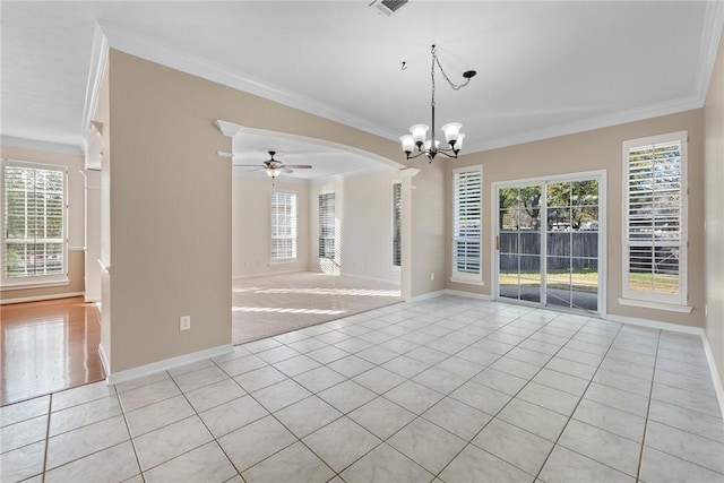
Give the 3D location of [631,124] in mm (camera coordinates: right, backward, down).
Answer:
(3714, -4312, -1604)

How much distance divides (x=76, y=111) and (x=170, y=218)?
2.93 meters

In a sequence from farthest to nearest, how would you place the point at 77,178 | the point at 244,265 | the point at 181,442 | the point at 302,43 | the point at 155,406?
the point at 244,265, the point at 77,178, the point at 302,43, the point at 155,406, the point at 181,442

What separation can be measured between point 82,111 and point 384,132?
4.26 m

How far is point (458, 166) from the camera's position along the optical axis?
20.4 feet

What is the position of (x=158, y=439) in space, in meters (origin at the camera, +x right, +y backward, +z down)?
(-1.26, -1.94, 1.23)

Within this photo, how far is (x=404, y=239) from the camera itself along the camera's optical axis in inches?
227

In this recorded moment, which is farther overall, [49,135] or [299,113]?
[49,135]

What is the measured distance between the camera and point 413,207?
5715mm

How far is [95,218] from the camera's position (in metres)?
5.38

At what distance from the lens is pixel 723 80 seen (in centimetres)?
240

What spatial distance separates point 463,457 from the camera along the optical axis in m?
1.79

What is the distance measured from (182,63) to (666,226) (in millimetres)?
5887

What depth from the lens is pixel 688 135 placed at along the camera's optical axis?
3.89m

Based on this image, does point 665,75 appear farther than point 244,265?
No

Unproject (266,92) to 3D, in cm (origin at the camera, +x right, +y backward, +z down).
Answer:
(-109, -356, -170)

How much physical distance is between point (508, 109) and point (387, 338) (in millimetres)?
3422

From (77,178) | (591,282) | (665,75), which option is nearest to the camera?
(665,75)

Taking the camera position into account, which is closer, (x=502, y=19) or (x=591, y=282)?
(x=502, y=19)

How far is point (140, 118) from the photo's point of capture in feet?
9.13

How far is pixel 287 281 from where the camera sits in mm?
8070

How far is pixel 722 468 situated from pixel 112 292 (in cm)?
427

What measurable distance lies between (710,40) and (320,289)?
644cm
